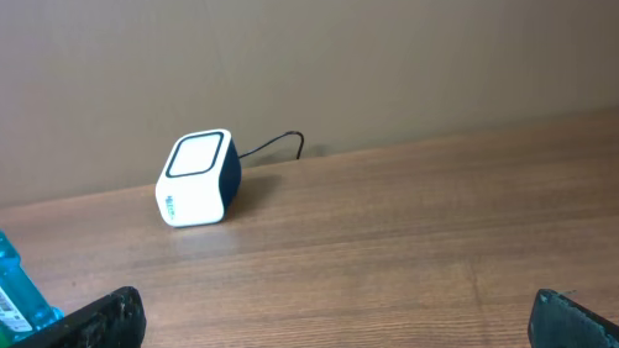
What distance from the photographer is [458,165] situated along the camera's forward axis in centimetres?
51.6

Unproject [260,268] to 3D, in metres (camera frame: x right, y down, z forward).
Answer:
(-0.051, 0.098, 0.426)

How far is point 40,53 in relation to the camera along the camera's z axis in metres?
0.627

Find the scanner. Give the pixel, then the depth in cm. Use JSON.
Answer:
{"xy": [199, 178], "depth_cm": 51.9}

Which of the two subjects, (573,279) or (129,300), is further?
(573,279)

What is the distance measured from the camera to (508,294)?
0.316 metres

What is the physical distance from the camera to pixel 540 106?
1.871ft

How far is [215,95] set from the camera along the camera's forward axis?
62.5 centimetres

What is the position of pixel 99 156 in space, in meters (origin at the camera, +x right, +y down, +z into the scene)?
(-0.356, -0.031, 0.704)

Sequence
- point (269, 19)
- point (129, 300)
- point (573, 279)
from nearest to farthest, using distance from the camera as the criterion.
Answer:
point (129, 300) → point (573, 279) → point (269, 19)

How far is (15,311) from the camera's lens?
1.156ft

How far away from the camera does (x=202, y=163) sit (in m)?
0.538

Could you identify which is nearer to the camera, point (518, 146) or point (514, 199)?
point (514, 199)

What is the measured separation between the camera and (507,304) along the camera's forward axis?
1.010 feet

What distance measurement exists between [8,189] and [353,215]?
0.665 metres

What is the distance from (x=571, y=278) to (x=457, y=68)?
13.44 inches

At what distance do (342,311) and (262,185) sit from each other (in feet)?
0.953

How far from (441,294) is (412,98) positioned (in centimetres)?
33.6

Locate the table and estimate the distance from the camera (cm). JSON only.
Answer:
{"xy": [441, 247], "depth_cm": 38.5}
